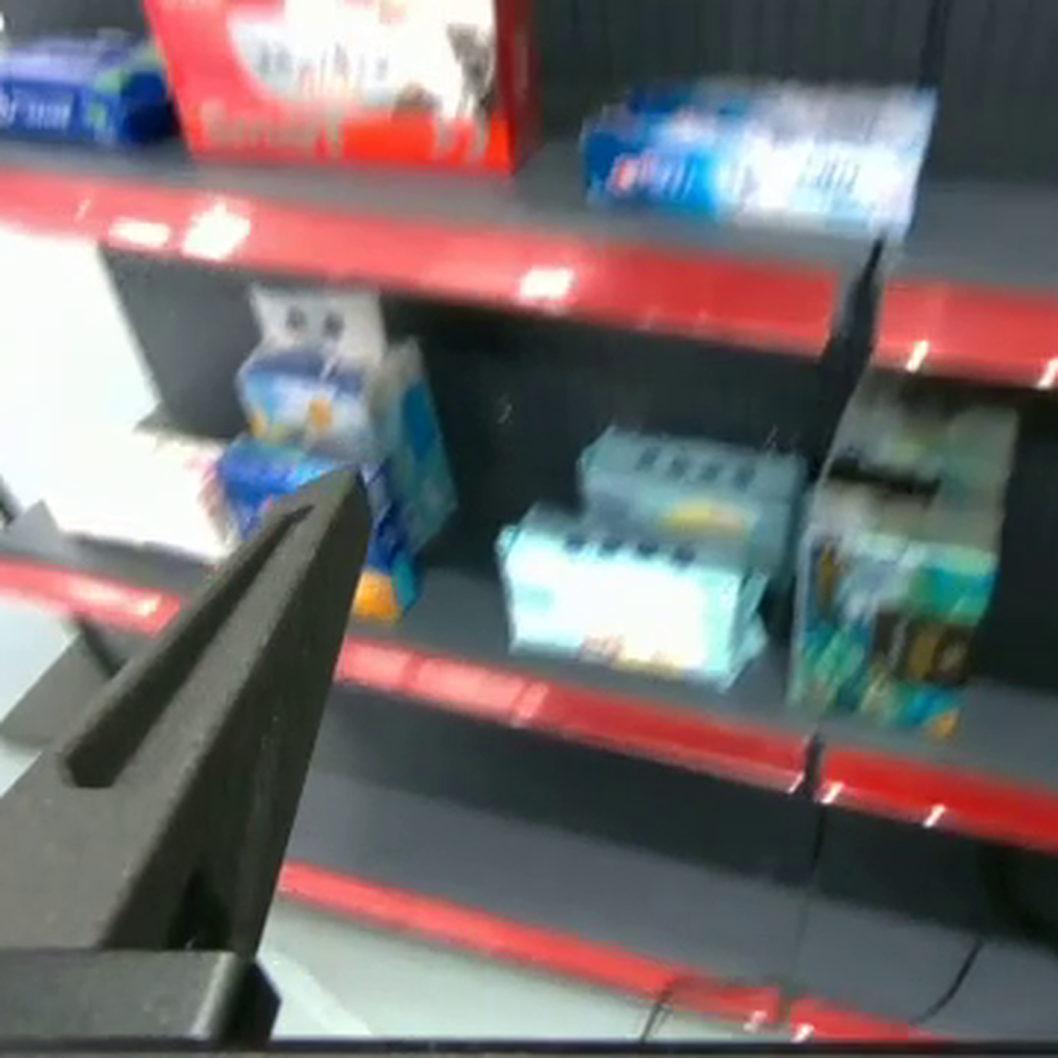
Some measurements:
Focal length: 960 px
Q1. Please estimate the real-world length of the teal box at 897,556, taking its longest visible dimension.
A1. 0.259 metres

